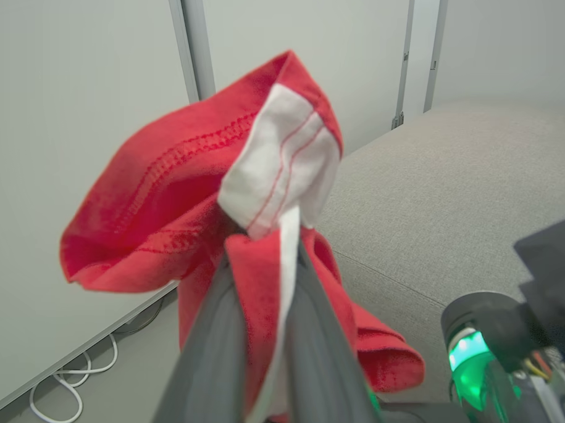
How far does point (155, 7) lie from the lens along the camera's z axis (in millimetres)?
539

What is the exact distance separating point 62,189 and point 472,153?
0.800m

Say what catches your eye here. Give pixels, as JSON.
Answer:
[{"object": "white panel", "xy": [278, 166]}]

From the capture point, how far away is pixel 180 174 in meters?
0.079

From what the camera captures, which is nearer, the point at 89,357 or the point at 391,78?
the point at 89,357

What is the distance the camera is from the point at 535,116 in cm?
80.9

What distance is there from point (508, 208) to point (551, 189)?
0.368 feet

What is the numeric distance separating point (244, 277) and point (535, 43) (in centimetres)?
134.2

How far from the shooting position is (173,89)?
616mm

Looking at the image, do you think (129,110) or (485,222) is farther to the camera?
(129,110)

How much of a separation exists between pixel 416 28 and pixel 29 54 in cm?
131.5

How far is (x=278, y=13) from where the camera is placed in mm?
736

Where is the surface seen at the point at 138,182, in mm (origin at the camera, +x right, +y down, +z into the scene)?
(-39, -8, 80)

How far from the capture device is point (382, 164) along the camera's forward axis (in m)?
0.636

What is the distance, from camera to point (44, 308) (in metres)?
0.557

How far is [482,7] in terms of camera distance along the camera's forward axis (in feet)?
3.345

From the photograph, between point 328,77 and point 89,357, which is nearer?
point 89,357

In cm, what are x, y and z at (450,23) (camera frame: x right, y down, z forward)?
(64.1, -72.0, 111.9)
